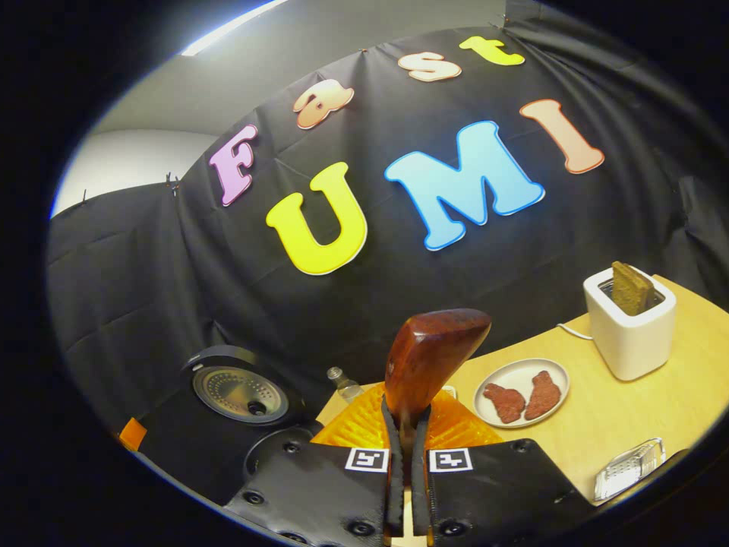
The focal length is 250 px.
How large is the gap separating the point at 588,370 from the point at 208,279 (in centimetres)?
124.5

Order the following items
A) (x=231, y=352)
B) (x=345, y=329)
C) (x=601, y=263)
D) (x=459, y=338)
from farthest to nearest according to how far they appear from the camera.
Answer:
(x=345, y=329)
(x=601, y=263)
(x=231, y=352)
(x=459, y=338)

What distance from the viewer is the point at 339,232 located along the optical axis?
2.309 ft

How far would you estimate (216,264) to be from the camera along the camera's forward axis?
2.780 feet

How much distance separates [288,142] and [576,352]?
1.088 meters

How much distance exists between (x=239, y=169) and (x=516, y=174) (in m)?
0.935

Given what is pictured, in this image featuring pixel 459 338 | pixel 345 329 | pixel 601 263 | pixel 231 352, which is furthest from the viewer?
pixel 345 329

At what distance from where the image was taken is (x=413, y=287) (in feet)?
2.191

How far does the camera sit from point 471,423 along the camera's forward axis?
0.078 m

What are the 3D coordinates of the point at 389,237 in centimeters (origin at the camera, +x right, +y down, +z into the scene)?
(6.8, -11.3, 66.2)

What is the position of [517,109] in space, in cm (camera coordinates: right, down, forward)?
(41.0, -56.1, 44.4)

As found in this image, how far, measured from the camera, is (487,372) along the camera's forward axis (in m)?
0.502

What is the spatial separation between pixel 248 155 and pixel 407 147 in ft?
1.945

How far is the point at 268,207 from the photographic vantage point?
0.760 m

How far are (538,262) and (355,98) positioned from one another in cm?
82.1

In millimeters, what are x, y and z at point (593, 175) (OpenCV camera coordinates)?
(617, -330, 394)

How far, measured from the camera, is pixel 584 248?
0.457 m

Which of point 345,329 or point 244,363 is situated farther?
point 345,329

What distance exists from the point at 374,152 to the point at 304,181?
240 millimetres

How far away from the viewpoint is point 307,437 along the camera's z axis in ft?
1.102

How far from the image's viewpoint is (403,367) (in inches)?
3.07

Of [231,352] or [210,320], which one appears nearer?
[231,352]

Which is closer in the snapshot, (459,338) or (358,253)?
(459,338)
